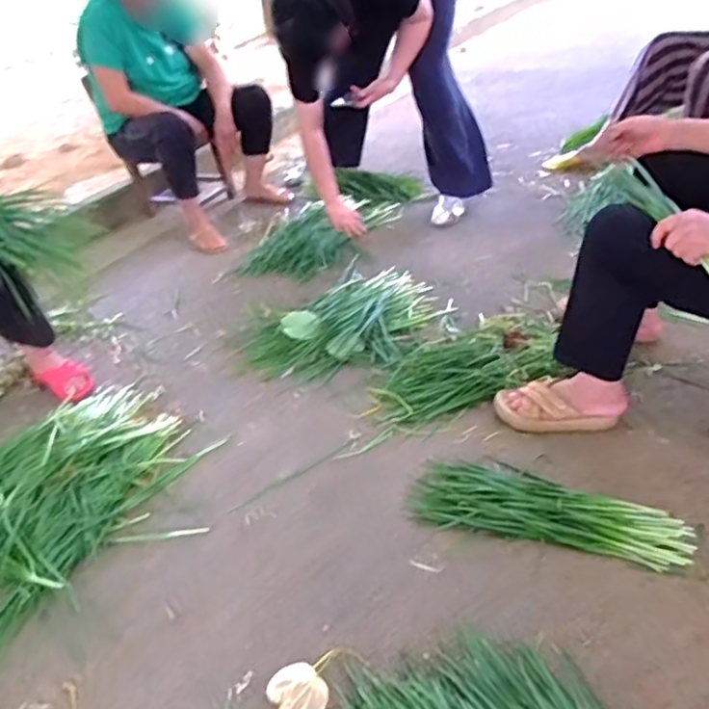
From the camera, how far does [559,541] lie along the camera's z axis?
1026 mm

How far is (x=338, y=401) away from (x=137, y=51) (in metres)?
1.52

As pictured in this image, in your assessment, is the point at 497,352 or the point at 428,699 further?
the point at 497,352

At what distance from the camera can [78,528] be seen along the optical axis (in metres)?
1.16

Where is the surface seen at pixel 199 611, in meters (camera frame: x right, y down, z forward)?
(-0.255, 0.423, 1.007)

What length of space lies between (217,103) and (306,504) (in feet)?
5.44

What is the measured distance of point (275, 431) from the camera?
1.35m

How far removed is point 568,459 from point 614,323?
0.29m

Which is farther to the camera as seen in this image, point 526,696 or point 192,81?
point 192,81

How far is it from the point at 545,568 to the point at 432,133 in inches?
60.39

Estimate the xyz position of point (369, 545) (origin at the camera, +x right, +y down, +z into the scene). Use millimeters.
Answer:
(26, 338, 1078)

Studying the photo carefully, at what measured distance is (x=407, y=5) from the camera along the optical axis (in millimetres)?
1884

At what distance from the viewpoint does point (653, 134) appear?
1161 millimetres

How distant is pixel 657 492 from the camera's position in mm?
1119

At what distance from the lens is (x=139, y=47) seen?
6.920ft

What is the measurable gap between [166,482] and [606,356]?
0.90 meters

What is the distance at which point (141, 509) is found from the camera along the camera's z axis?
1.20 metres

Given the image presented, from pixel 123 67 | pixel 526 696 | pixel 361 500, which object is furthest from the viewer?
pixel 123 67

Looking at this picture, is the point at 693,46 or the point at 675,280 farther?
the point at 693,46

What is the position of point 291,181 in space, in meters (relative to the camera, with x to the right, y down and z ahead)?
(-0.269, -0.738, 2.605)

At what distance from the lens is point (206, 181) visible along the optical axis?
8.126 feet

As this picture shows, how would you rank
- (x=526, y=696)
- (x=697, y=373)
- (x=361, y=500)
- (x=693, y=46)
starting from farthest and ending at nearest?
(x=693, y=46)
(x=697, y=373)
(x=361, y=500)
(x=526, y=696)

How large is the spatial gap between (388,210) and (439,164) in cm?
25.5
